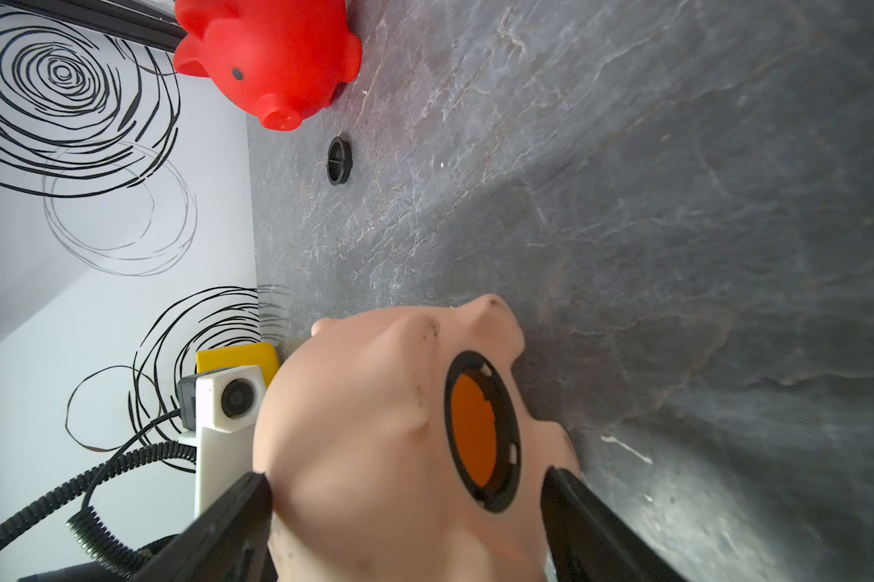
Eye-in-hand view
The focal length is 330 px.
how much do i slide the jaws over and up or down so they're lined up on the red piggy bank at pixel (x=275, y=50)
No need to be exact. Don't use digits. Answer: Eighty-seven millimetres left, one hundred twenty-three millimetres up.
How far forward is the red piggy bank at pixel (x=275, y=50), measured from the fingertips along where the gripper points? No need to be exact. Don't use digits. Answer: One hundred eighty-four millimetres.
